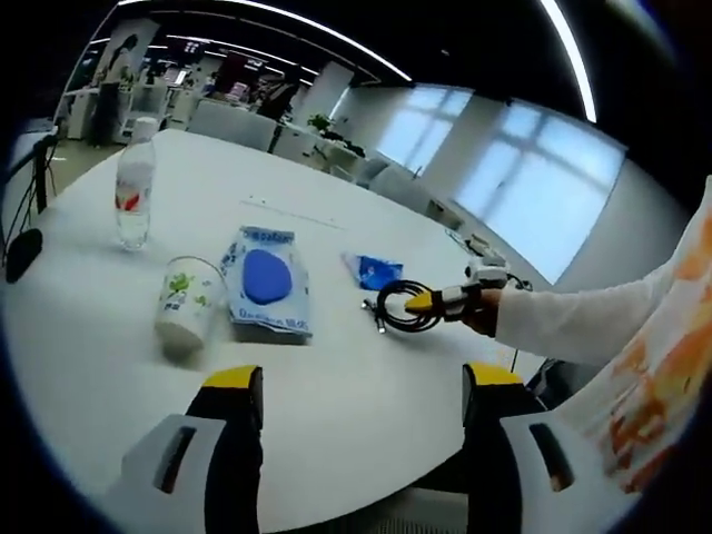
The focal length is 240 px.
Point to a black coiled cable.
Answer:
(398, 308)

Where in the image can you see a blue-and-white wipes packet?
[267,292]

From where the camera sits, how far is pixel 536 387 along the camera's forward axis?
2.587ft

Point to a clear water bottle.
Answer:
(134, 195)

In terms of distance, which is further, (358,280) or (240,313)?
(358,280)

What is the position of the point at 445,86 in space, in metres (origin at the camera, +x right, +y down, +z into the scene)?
(1.435, -3.091, 3.008)

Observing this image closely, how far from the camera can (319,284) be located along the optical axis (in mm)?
389

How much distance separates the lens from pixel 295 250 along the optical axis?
15.91 inches

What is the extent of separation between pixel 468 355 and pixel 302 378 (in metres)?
0.362

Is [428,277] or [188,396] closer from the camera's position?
[188,396]

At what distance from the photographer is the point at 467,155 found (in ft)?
8.680

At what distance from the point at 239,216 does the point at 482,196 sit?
271.7 centimetres

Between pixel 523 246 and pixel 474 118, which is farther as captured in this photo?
pixel 474 118

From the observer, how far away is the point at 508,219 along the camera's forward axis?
85.07 inches

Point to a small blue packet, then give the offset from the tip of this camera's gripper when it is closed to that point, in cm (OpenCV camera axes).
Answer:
(373, 269), offset (2.5, -4.1, 37.1)

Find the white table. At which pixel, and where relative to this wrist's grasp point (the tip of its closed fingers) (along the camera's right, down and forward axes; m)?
(334, 389), offset (-0.030, 0.092, 0.117)

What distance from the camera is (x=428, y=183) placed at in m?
3.124

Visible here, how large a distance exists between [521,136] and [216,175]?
3039 millimetres

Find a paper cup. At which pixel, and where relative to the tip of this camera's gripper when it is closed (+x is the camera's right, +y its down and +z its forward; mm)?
(187, 303), offset (-155, -16, 42)

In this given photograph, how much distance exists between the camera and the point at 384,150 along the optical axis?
159.23 inches

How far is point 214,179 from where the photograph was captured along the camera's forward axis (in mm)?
489

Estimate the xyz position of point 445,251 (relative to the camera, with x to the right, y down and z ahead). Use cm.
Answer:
(38.1, -6.0, 103.3)

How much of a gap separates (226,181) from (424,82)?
15.037 feet
